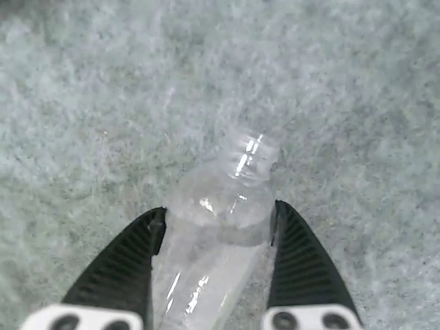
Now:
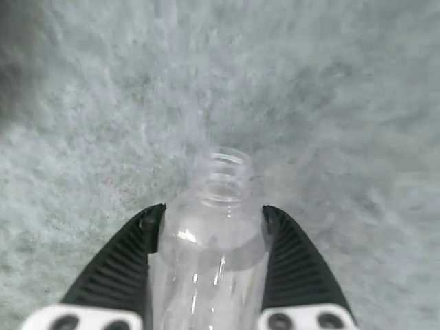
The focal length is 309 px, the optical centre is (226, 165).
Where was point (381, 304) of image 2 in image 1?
out of view
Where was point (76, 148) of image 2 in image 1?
[82, 79]
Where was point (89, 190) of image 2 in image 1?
[76, 132]
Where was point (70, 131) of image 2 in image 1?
[83, 57]
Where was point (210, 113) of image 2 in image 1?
[250, 107]
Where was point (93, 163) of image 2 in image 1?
[95, 105]
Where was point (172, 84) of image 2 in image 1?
[225, 58]
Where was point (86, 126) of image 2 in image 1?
[105, 59]
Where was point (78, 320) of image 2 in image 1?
on the gripper
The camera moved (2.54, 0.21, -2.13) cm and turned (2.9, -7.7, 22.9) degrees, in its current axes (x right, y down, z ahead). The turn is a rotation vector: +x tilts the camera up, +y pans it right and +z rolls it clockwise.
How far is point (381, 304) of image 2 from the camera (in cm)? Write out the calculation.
Match in image 1: out of view, so can't triangulate
Depth ~ 19.3 cm
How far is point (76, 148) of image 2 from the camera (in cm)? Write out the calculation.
Match in image 1: (82, 79)
Lens distortion: small
Without the rotation = (82, 79) rotated by (-2.9, 7.7, -22.9) degrees = (113, 150)
Parallax in x = 113 - 76 = 37 px
Pixels from centre = 113 - 226 = -113 px
Depth = (focal length * move right - pixels from centre * move ahead) / parallax = (309 * 2.54 - (-113) * (-2.13)) / 37 = (784.86 - 240.69) / 37 = 544.17 / 37 = 14.7 cm
